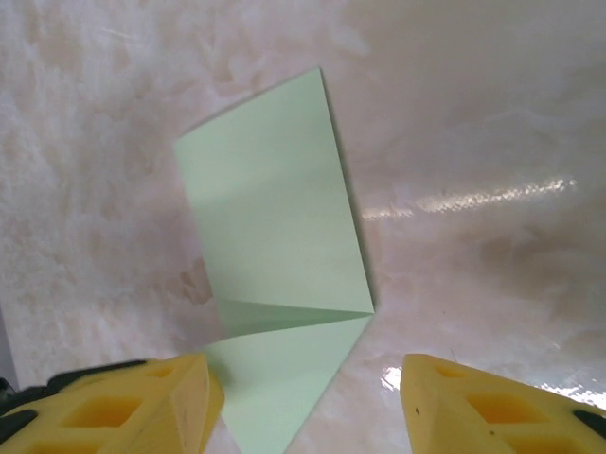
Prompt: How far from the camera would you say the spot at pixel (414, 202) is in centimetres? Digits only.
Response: 12.7

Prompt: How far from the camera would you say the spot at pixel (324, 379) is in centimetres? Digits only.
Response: 16.5

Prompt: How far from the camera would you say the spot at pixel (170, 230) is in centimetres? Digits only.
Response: 22.1

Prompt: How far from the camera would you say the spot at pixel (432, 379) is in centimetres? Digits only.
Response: 7.5

